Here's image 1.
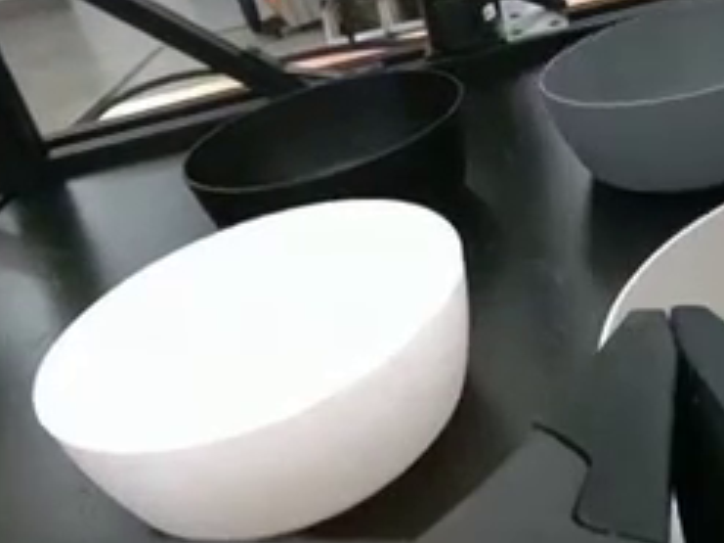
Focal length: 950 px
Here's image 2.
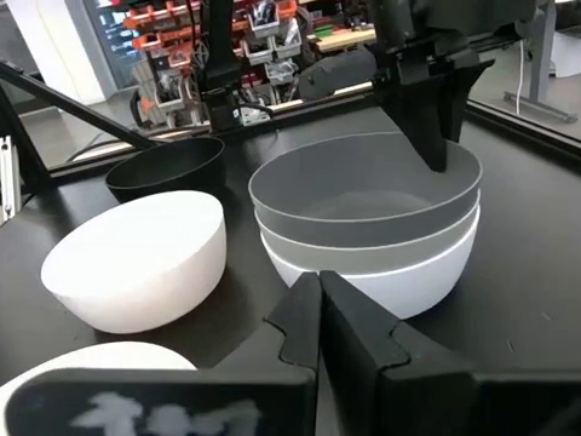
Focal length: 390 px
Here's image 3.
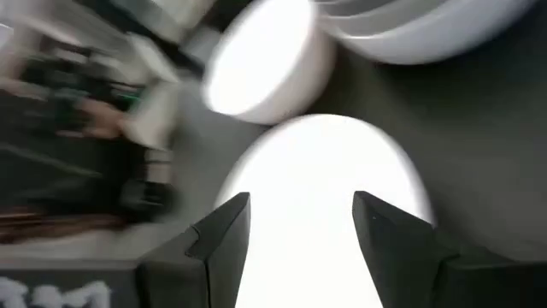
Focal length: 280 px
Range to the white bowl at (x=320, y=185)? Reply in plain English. It's 241mm away.
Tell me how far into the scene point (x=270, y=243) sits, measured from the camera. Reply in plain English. It's roughly 264mm from the lens.
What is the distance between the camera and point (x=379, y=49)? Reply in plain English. Somewhere near 196mm.
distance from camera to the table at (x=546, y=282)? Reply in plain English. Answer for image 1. About 431mm.
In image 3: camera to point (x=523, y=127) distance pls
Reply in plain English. 150mm, roughly.
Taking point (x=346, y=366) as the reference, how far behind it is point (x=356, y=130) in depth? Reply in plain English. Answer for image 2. Depth difference is 539mm.
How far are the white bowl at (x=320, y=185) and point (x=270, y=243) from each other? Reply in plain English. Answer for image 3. Around 76mm.
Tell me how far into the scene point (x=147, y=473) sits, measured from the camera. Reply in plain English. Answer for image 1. I'd say 316mm.
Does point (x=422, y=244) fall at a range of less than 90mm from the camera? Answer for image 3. yep
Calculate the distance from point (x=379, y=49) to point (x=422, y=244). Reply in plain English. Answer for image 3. Close to 169mm.
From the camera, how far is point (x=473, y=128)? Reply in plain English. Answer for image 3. Point (x=473, y=128) sits about 168mm away.
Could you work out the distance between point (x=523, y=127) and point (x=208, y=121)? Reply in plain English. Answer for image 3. ~422mm
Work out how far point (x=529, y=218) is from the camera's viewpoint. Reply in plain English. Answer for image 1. Its depth is about 491mm.
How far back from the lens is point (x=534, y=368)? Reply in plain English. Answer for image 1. Close to 378mm.
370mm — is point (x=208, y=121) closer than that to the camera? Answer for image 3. nope
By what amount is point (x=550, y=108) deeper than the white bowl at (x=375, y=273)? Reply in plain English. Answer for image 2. Just about 2683mm.
